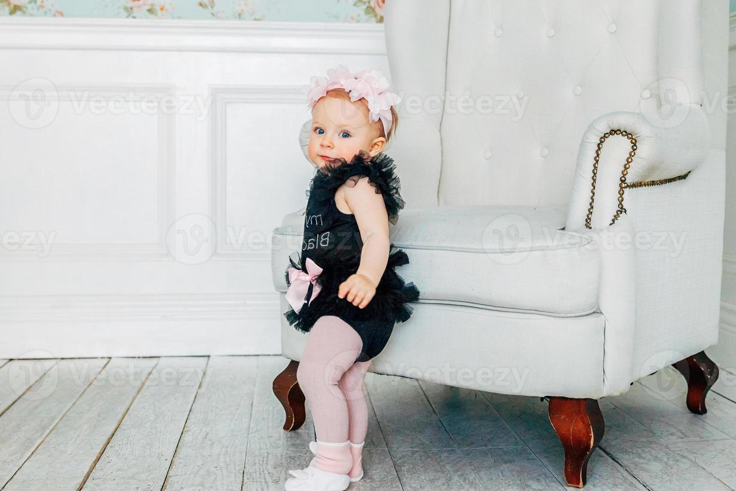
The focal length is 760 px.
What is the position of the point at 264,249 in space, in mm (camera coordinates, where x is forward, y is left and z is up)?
(2193, 298, -13)

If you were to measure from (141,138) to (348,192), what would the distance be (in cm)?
116

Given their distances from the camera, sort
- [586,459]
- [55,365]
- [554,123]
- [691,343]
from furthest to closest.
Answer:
1. [55,365]
2. [554,123]
3. [691,343]
4. [586,459]

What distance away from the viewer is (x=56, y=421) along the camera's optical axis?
1.53m

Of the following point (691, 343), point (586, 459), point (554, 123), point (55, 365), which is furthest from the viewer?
point (55, 365)

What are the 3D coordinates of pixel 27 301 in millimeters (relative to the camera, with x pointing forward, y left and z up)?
(2134, 950, -157)

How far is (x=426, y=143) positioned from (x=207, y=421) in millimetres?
789

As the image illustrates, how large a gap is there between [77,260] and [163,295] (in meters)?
0.25

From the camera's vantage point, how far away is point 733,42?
6.24ft

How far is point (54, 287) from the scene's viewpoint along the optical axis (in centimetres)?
214

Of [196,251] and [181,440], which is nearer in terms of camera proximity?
[181,440]

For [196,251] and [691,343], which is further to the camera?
[196,251]

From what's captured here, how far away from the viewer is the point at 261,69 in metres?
2.16

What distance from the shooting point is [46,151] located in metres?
2.13

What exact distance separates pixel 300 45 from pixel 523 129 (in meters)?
0.74

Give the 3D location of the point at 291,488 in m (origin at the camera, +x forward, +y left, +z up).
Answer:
(1.15, 0.12, -0.37)

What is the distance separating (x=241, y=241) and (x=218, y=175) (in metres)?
0.20

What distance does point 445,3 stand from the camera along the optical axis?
1.84 metres

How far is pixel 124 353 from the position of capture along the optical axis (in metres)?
2.14

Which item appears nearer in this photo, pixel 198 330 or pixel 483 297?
pixel 483 297

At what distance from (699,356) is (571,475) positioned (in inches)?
21.5

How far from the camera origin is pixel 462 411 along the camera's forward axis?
1595mm

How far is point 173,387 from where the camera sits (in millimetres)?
1808
